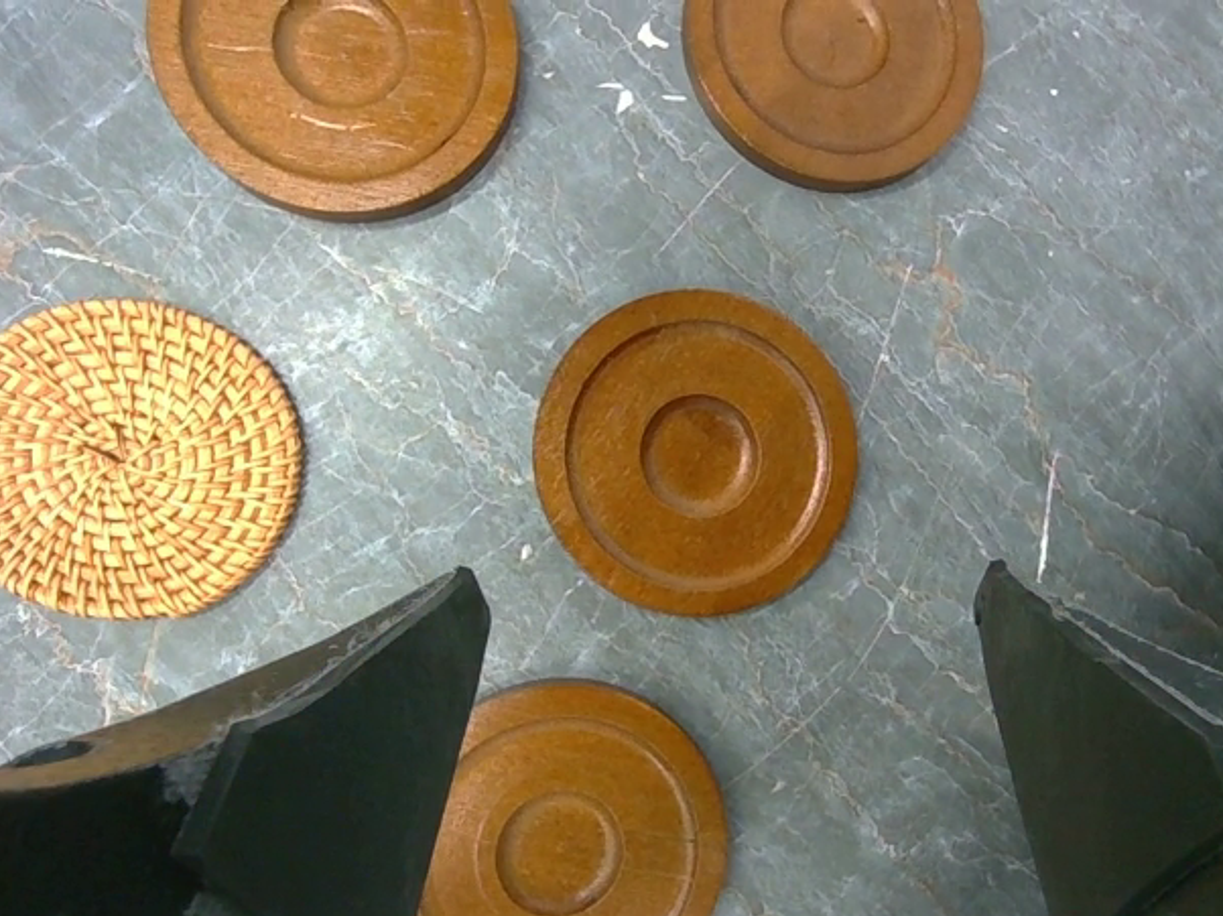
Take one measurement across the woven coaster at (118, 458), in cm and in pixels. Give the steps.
Real size ≈ 9.7 cm
Opposite edges: (117, 299), (117, 618)
Size in the image = 618 - 299 = 319 px
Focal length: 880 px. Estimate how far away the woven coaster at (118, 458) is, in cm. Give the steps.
Distance = focal length × real size / size in the image = 880 × 9.7 / 319 = 26.8 cm
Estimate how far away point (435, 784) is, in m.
0.124
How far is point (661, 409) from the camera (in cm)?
29.5
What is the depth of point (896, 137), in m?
0.313
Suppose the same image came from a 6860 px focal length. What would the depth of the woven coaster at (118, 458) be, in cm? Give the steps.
Distance = focal length × real size / size in the image = 6860 × 9.7 / 319 = 208.6 cm
